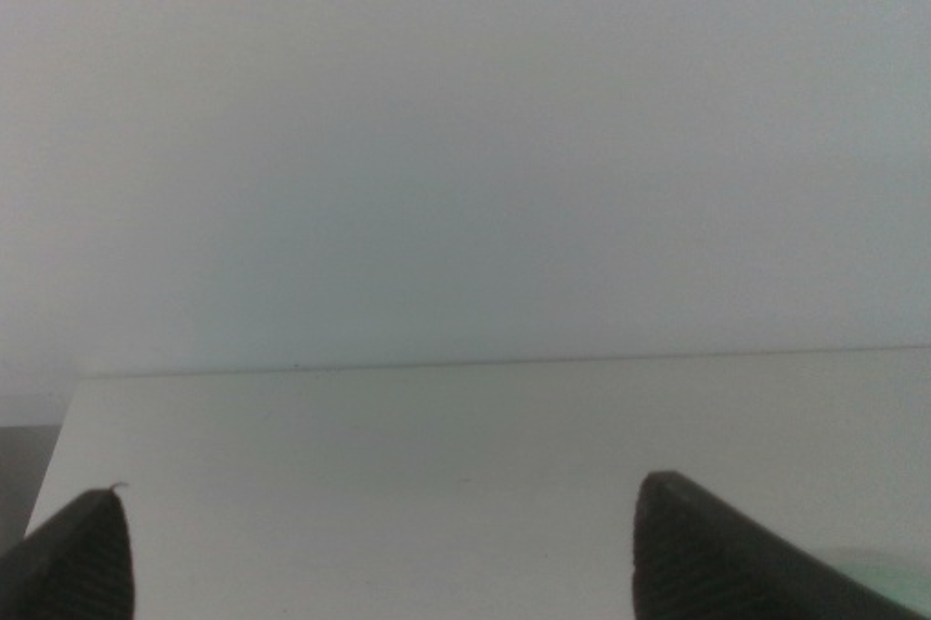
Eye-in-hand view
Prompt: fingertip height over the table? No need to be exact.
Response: To bring its tips level with the table, the hand must descend 35cm.

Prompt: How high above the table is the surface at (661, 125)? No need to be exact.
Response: Measured up from the table, the surface at (661, 125) is at 20cm.

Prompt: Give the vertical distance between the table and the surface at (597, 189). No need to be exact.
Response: Measured up from the table, the surface at (597, 189) is at 15cm.

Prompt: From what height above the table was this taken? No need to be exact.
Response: The lens's height over the table is 45cm.

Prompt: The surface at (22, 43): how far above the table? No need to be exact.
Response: Relative to the table, the height of the surface at (22, 43) is 27cm.

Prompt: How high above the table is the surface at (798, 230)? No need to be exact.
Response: The surface at (798, 230) is 11cm above the table.

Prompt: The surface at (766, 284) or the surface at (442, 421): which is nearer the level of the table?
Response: Of the surface at (766, 284) and the surface at (442, 421), the surface at (442, 421) is lower.

